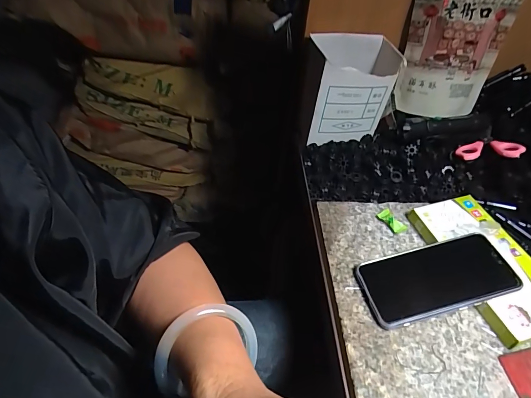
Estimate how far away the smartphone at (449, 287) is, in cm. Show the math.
Edge pixels: (367, 300), (505, 258)
Actual size across the line of sight ≈ 15.5 cm
Apparent size = √((505 - 367)² + (300 - 258)²) = 144 px
Focal length ≈ 340 px
Distance = focal length · actual size / apparent size = 340 · 15.5 / 144 = 36.6 cm
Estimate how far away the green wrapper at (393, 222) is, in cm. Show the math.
Edge pixels: (380, 211), (402, 232)
Actual size across the line of sight ≈ 3.9 cm
Apparent size = √((402 - 380)² + (232 - 211)²) = 30 px
Distance = focal length · actual size / apparent size = 340 · 3.9 / 30 = 44.2 cm
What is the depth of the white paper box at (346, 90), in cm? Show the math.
Edge pixels: (348, 32), (348, 141)
Actual size across the line of sight ≈ 17.1 cm
Apparent size = 141 - 32 = 109 px
Distance = focal length · actual size / apparent size = 340 · 17.1 / 109 = 53.3 cm
